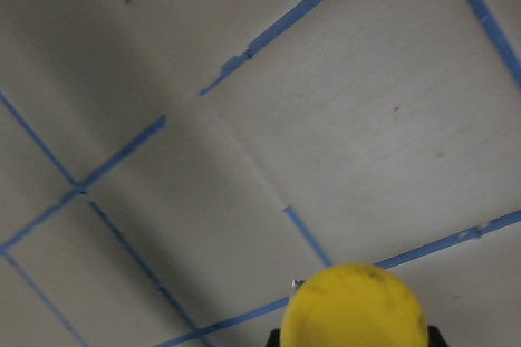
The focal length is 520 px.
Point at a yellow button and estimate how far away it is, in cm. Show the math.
Position in the image: (354, 330)
Edges: (280, 344), (427, 344)
Apparent size = 427 - 280 = 147 px
Actual size ≈ 3.9 cm
Distance from the camera = focal length · actual size / apparent size = 520 · 3.9 / 147 = 13.8 cm
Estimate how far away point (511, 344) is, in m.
0.492
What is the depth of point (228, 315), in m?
0.629
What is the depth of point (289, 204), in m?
0.510
